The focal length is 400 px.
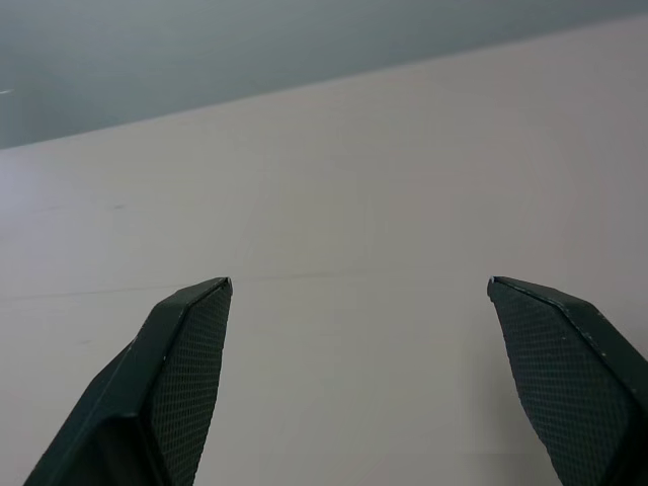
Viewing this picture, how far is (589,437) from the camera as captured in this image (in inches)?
2.60

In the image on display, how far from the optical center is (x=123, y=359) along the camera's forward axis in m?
0.065

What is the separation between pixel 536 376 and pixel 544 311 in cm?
1.4

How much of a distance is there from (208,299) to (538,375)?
70 mm

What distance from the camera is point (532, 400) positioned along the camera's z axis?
0.270ft

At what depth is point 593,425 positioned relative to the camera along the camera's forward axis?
0.213 ft

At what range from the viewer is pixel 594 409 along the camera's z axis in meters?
0.065

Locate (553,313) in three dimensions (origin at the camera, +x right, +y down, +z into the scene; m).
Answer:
(0.045, 0.013, 0.075)

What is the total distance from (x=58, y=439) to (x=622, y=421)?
0.273 feet

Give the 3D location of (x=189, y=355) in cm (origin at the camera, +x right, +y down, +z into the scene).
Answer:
(-2.3, 2.0, 7.2)

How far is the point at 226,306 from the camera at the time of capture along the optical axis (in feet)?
0.323

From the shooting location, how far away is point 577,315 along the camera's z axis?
0.073 meters

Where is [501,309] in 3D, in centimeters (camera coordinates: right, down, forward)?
(4.4, 1.6, 9.6)

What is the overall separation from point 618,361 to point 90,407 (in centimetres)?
8.2

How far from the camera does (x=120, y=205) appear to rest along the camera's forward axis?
17.35 inches

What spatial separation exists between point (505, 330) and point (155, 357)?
7.7 cm

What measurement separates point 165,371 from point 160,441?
11 mm

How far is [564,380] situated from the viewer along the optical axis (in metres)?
0.072
